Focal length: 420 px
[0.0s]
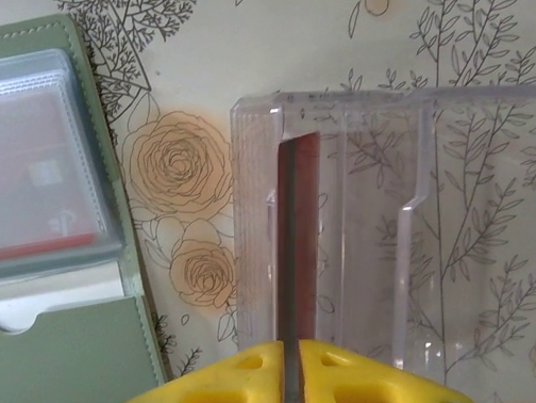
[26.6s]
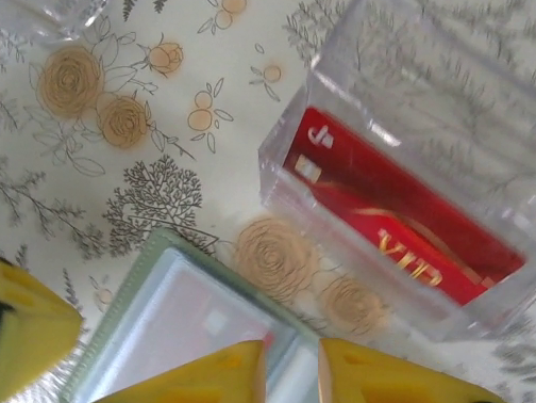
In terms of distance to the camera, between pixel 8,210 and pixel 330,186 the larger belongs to pixel 8,210.
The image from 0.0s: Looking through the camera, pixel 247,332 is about 0.16 metres away.
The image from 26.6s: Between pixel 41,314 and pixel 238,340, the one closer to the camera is pixel 41,314.
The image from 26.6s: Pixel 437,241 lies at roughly 0.14 metres from the camera.
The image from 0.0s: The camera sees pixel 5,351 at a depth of 0.16 metres.
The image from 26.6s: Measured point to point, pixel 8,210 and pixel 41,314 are 0.12 metres apart.
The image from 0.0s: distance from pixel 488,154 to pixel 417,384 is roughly 0.10 metres
